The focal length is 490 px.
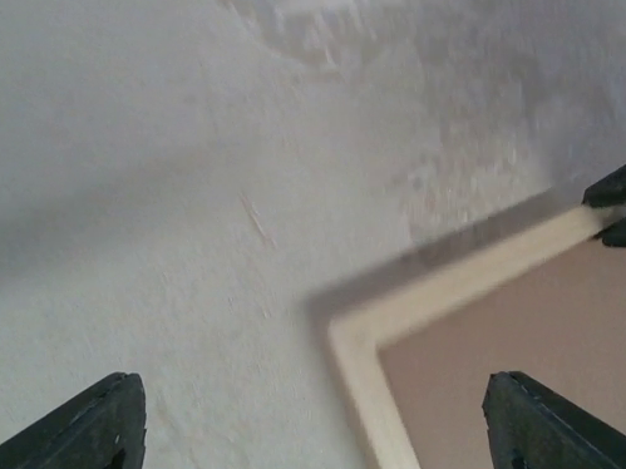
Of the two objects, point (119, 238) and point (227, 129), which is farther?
point (227, 129)

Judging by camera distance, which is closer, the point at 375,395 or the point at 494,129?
the point at 375,395

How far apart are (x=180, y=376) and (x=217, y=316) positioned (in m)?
0.03

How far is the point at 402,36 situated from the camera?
23.2 centimetres

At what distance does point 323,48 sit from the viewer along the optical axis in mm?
216

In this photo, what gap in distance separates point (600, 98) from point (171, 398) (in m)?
0.27

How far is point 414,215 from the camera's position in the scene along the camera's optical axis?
219 millimetres

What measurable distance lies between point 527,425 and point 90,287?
0.14 meters

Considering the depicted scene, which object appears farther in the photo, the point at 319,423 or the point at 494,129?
the point at 494,129

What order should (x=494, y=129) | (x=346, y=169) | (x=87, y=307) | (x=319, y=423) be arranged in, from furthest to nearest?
(x=494, y=129) > (x=346, y=169) > (x=319, y=423) > (x=87, y=307)

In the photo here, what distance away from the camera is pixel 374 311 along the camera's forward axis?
20.1 centimetres

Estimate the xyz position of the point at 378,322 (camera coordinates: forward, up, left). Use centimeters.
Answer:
(20.1, -3.6, -2.7)

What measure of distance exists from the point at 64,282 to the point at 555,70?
25.9 centimetres

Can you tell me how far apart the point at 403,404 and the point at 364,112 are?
0.413 ft

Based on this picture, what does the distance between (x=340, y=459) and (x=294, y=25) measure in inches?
7.15

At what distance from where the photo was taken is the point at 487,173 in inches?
9.32

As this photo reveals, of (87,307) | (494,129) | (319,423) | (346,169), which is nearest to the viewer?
(87,307)

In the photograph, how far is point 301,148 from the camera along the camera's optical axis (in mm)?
205

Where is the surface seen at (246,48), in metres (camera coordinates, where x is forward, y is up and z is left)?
(0.204, 0.078, 0.028)

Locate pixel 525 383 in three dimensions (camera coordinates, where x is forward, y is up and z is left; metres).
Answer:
(0.084, -0.025, -0.036)

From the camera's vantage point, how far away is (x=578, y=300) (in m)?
0.24

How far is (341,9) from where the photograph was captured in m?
0.22

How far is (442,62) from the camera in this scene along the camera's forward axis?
238mm
